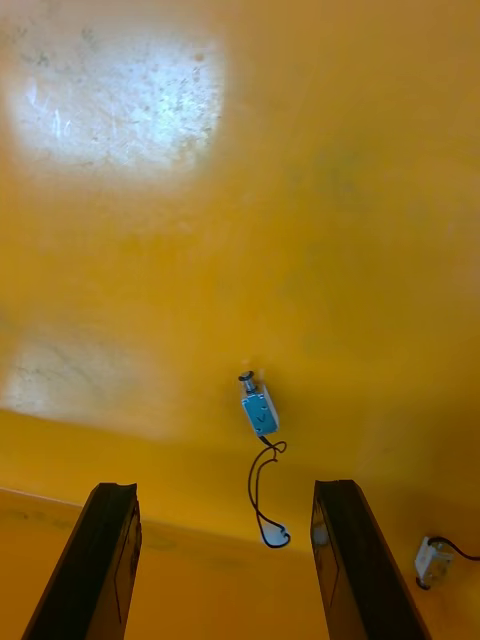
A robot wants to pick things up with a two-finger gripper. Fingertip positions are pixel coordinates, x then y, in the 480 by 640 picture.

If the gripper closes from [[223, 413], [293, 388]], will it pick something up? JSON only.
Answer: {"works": true}

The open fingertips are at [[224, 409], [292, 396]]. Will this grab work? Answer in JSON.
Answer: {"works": true}

